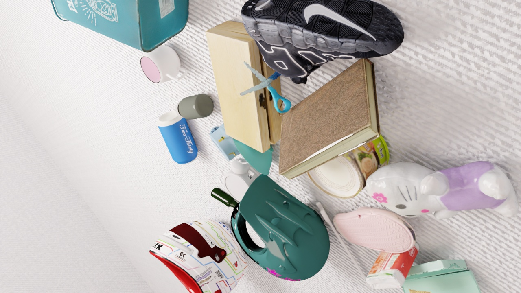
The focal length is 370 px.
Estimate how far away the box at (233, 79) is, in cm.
77.4
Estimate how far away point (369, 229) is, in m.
0.768
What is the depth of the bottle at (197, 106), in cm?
95.7
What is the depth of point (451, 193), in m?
0.564
